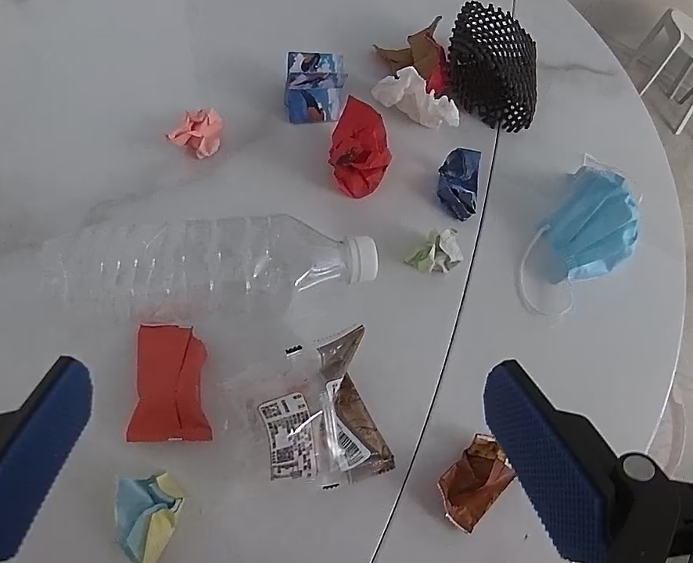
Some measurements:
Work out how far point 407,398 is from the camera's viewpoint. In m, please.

~0.324 meters

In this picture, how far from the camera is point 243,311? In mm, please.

~332 millimeters

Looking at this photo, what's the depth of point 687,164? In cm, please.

~164.3 centimeters

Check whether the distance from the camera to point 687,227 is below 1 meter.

No

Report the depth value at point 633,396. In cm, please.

~34.8 centimeters

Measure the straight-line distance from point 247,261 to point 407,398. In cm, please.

~14.4 centimeters

